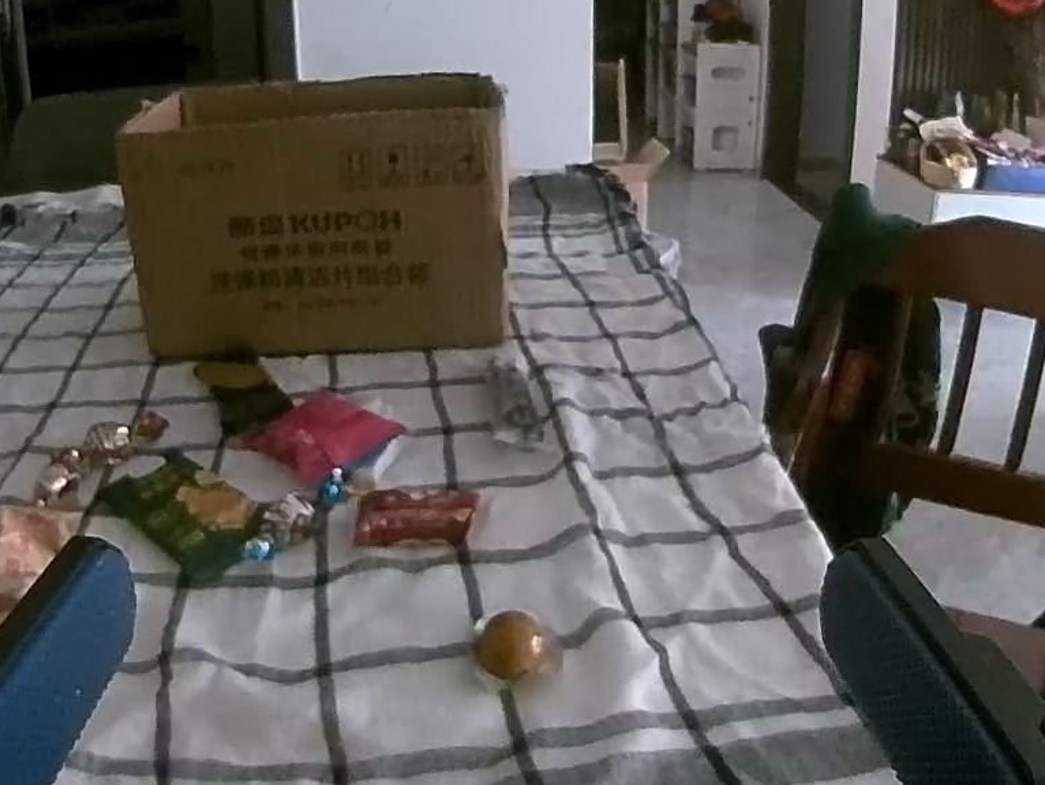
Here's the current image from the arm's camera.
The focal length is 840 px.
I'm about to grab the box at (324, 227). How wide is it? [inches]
9.0 in
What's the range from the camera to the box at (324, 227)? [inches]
18.9 in
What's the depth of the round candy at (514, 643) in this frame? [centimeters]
27.7 cm
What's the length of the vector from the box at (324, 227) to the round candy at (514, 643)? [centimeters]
27.8 cm
